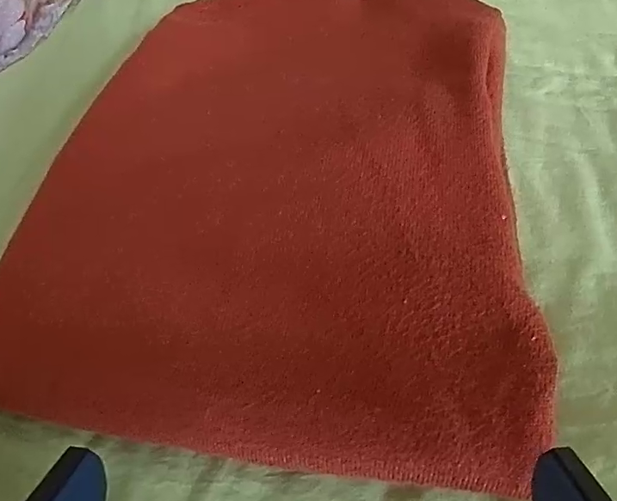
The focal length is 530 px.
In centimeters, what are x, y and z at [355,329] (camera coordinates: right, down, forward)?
(1.4, 2.4, 15.7)

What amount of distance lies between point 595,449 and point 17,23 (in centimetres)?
68.6

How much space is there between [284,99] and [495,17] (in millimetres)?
120

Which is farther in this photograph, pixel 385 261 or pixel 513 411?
pixel 385 261

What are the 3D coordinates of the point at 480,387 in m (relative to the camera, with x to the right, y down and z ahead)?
(0.047, 0.037, 0.137)

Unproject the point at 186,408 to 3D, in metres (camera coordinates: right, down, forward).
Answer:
(-0.038, 0.048, 0.154)

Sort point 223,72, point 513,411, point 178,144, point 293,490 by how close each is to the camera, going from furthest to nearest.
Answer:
point 223,72, point 178,144, point 293,490, point 513,411

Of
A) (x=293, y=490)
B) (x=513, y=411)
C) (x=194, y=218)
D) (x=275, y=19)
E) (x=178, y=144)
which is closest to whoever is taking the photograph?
(x=513, y=411)

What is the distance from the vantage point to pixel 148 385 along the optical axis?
0.162m

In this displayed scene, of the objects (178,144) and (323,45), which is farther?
(323,45)

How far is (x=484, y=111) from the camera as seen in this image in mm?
196

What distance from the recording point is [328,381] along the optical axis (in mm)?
149

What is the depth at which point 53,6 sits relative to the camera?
0.548 metres

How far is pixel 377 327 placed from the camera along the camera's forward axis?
15.6 cm

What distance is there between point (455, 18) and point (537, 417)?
0.207 metres

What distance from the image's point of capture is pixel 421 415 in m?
0.137

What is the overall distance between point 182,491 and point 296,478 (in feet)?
0.128

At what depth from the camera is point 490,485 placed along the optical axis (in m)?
0.123

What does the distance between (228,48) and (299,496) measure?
245 millimetres

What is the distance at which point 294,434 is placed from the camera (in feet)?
0.466

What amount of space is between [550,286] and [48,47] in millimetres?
548

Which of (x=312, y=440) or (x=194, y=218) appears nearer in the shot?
(x=312, y=440)

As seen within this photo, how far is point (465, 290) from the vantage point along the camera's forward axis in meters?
0.154
